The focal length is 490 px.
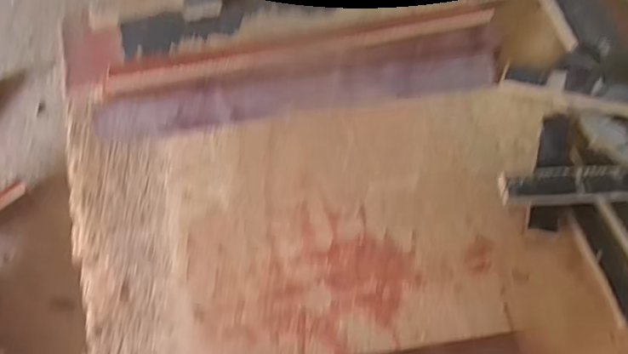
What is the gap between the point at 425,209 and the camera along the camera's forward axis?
22.91 inches

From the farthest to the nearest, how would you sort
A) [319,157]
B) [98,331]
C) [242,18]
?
[242,18]
[319,157]
[98,331]

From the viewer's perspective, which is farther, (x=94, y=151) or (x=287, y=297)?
(x=94, y=151)

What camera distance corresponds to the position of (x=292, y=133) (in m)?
0.599

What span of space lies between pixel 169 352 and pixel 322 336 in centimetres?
16.1

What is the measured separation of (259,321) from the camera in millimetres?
528

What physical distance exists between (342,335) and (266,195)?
180 millimetres

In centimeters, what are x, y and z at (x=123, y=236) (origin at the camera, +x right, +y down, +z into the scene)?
(-21.8, 6.8, 56.7)

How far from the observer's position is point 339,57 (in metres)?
0.622

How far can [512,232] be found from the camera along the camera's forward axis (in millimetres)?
573

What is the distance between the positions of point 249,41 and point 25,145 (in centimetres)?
94.0

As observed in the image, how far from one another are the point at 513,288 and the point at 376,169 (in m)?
0.203

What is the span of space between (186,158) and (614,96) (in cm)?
52.5

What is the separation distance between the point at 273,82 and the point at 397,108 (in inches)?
6.22

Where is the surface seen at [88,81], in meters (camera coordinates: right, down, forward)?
(-0.293, -0.124, 0.641)

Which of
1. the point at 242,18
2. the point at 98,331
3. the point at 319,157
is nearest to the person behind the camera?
the point at 98,331

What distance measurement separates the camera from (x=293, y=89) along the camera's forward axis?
0.609 meters

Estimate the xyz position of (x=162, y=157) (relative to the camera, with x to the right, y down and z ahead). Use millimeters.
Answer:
(-185, -23, 601)

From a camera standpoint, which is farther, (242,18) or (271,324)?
(242,18)

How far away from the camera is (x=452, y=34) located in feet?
2.107

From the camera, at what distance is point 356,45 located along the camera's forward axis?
627mm

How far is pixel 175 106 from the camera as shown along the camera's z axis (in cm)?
60.0

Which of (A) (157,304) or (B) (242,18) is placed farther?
(B) (242,18)
